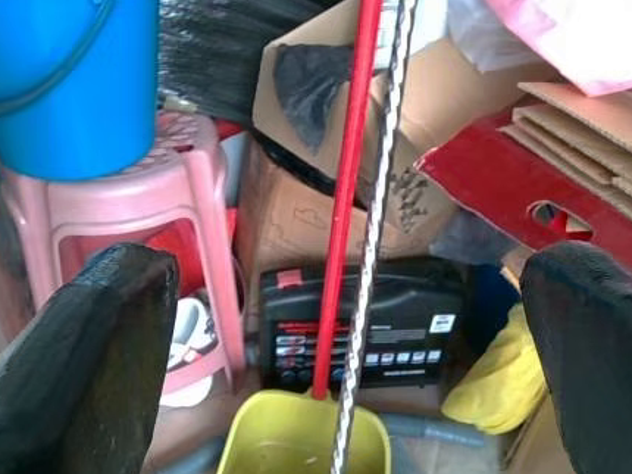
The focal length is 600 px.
- Point (618, 371) is how far from the camera, in m?
- approximately 0.075 meters
- For this image, is point (350, 155) less than 1 meter away from the camera?
- yes
- How far back from the lens is point (0, 402), in m?
- approximately 0.060 meters
- Out of point (578, 93) and point (525, 289), which is closer in?
- point (525, 289)
